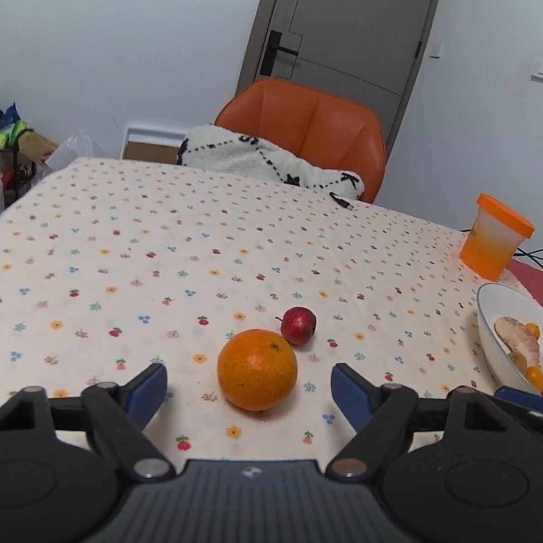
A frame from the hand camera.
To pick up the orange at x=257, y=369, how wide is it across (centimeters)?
3.9 centimeters.
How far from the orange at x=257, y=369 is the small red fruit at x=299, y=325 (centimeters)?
6.2 centimeters.
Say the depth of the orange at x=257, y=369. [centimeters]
15.1 centimeters.
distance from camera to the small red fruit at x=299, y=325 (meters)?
0.205 meters.
